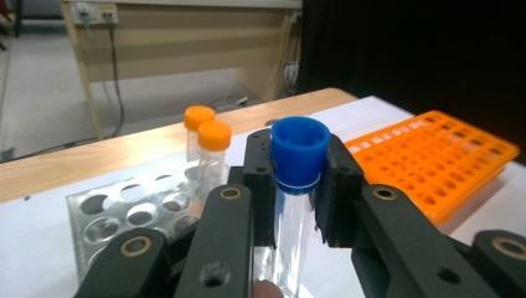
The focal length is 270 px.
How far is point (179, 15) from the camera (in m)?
1.338
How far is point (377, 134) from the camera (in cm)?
35.1
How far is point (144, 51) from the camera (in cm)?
134.5
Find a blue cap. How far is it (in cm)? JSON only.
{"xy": [300, 133], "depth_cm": 10.8}
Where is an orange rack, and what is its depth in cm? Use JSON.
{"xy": [432, 155], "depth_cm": 32.2}
